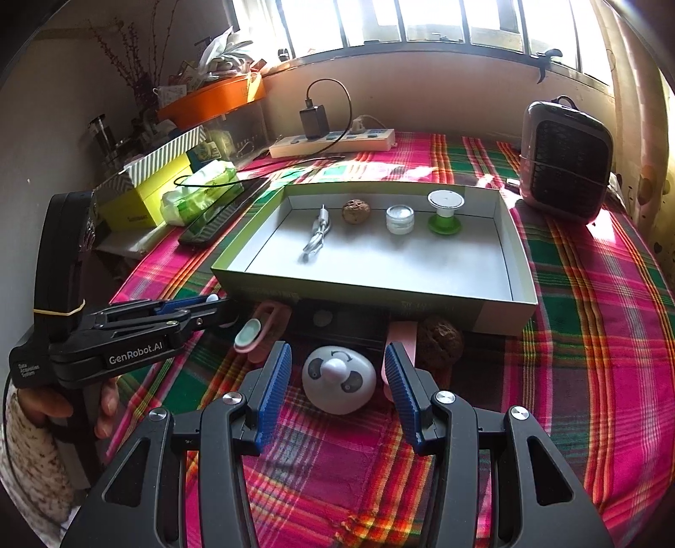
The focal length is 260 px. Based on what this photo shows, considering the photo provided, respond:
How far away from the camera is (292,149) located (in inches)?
18.44

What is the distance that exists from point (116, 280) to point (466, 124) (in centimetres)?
126.2

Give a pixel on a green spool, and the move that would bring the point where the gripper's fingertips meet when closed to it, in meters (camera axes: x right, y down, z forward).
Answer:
(444, 210), offset (0.097, -0.102, 0.084)

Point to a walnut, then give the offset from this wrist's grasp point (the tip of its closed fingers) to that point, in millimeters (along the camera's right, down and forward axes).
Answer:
(357, 210), offset (20, -106, 112)

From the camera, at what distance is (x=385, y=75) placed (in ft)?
1.408

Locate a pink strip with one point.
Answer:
[401,332]

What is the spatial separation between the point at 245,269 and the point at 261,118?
540mm

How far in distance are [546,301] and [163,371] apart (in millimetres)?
324

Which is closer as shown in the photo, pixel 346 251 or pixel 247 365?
pixel 247 365

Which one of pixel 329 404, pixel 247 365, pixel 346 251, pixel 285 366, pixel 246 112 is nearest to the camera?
pixel 285 366

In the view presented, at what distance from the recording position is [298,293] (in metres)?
0.178

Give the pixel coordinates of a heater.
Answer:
(565,160)

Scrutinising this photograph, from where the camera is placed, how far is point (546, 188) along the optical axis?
0.658ft

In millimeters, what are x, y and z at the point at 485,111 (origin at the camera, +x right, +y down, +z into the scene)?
(321, -367, 397)

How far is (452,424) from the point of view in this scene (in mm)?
63

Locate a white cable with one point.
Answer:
(317,237)

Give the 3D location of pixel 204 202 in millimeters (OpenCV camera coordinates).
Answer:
(-207, -127, 359)

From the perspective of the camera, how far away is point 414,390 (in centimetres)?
8.0

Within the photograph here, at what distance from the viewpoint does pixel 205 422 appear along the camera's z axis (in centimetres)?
6.3

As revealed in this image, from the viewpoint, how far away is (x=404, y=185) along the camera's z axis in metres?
0.242

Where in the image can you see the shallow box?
[379, 304]

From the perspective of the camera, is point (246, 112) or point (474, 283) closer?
point (474, 283)

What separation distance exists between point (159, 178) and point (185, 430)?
1.601ft
